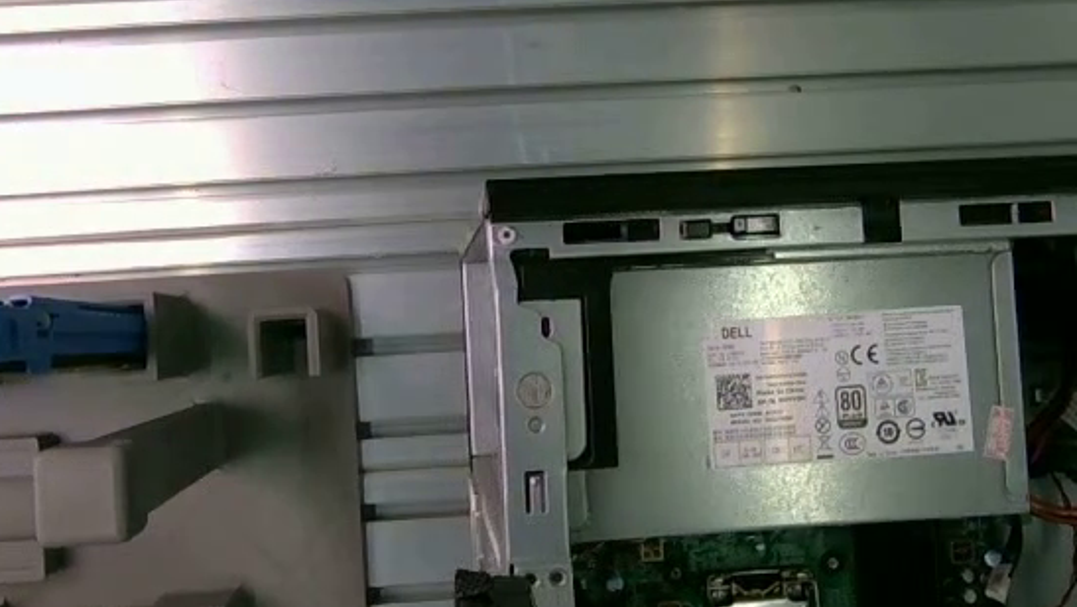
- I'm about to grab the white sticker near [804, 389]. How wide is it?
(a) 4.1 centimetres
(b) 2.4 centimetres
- (a)
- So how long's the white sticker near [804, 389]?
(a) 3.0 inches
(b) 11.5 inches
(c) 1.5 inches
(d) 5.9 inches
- (a)
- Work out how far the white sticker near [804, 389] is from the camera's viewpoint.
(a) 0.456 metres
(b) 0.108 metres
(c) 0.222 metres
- (c)
